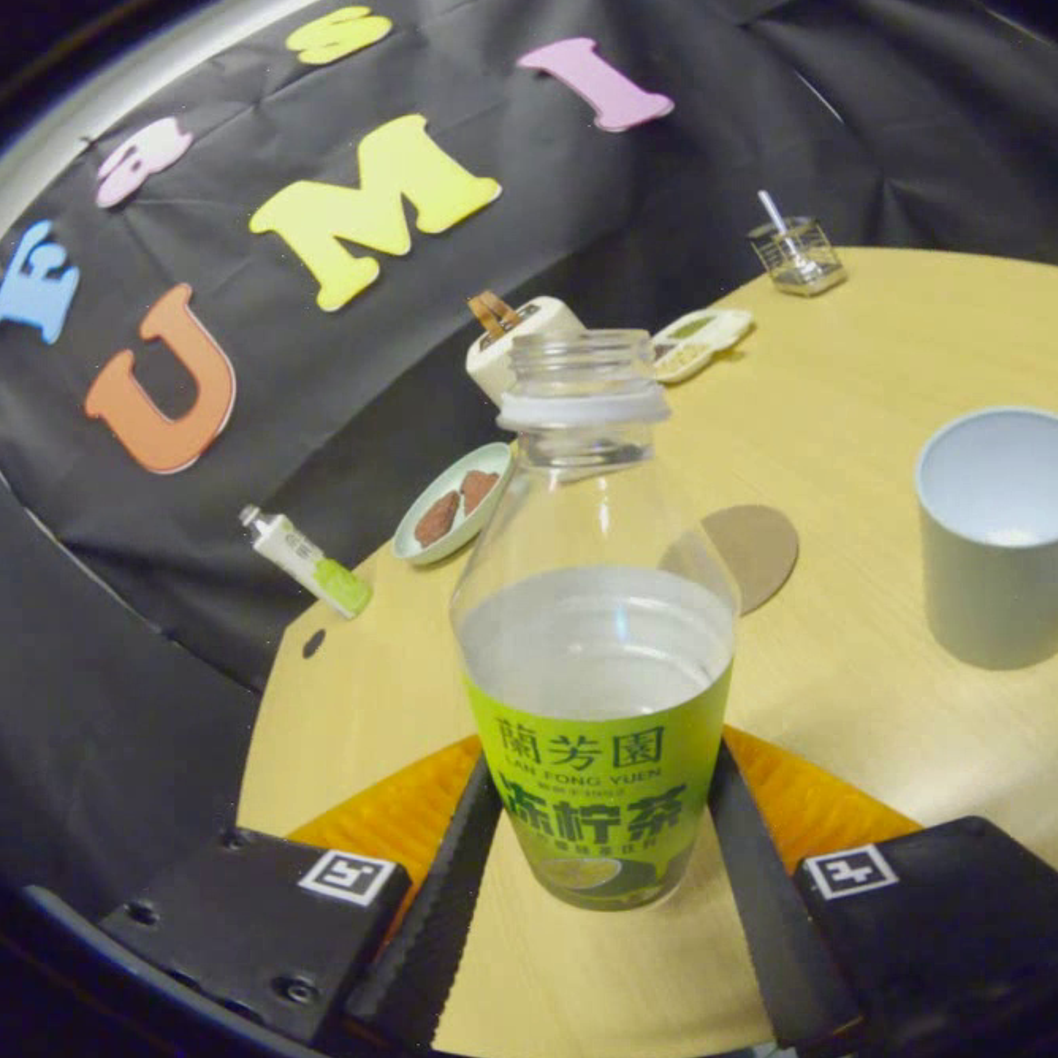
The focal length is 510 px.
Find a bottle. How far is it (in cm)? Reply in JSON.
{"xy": [597, 604], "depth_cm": 9.2}
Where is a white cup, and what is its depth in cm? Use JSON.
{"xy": [998, 585], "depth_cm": 12.6}
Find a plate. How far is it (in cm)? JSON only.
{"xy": [491, 458], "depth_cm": 66.5}
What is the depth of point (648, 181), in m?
0.605
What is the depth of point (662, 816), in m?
0.104
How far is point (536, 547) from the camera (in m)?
0.094
